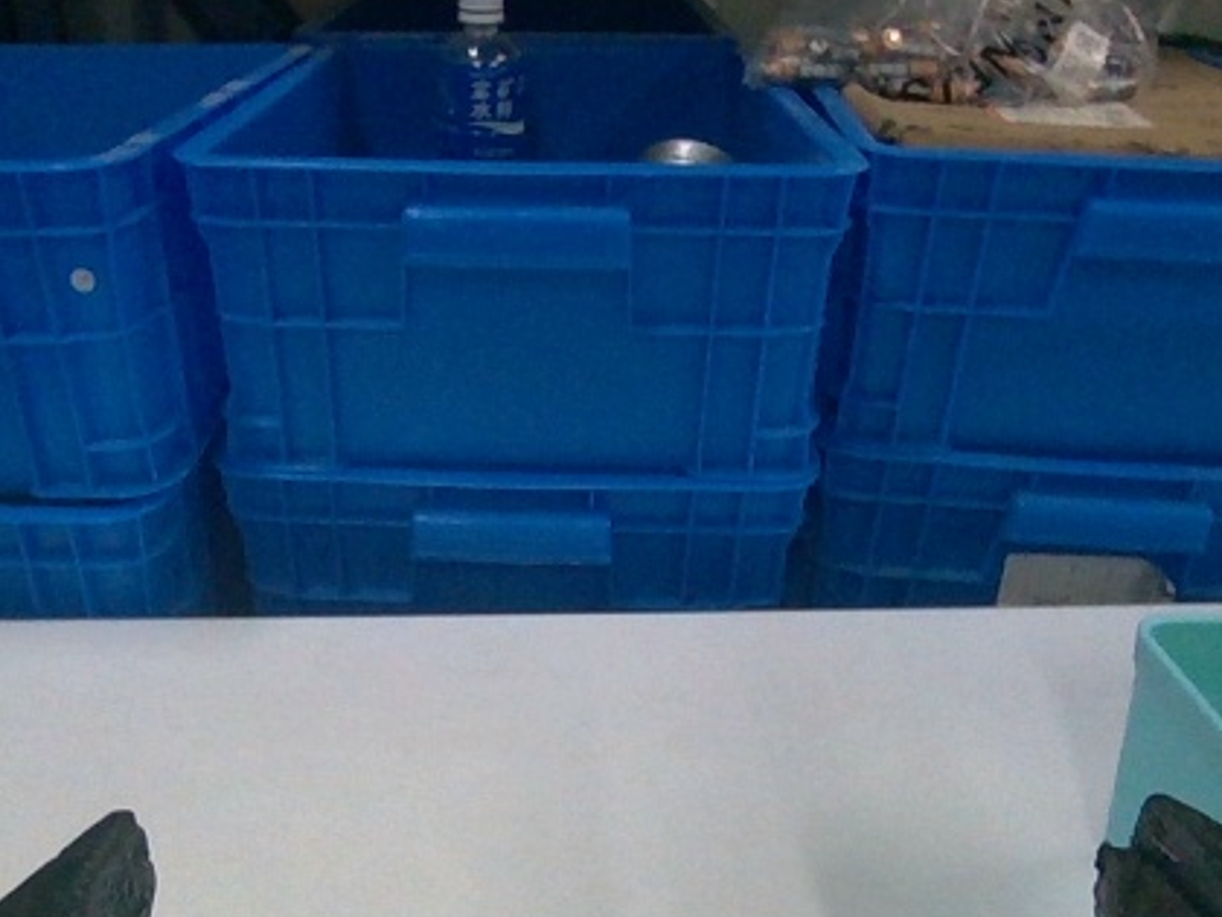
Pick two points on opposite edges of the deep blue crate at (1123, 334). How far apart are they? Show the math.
Real size ≈ 15.8 cm
Endpoints: (1115, 459), (1136, 160)
Apparent size = sqrt((1136 - 1115)^2 + (459 - 160)^2) = 300 px
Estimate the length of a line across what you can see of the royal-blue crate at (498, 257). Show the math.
Real size ≈ 29.0 cm
Endpoints: (213, 257), (830, 257)
Apparent size = 830 - 213 = 617 px
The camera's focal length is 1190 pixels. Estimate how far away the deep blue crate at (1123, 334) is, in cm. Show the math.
Distance = focal length * real size / apparent size = 1190 * 15.8 / 300 = 62.7 cm
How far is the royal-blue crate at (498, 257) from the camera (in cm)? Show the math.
Distance = focal length * real size / apparent size = 1190 * 29.0 / 617 = 55.9 cm
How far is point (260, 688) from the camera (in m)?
0.54
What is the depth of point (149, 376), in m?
0.56
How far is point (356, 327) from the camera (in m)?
0.57
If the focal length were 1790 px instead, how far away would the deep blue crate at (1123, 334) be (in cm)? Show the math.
Distance = focal length * real size / apparent size = 1790 * 15.8 / 300 = 94.3 cm
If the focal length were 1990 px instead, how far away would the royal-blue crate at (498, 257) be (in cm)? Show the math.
Distance = focal length * real size / apparent size = 1990 * 29.0 / 617 = 93.5 cm
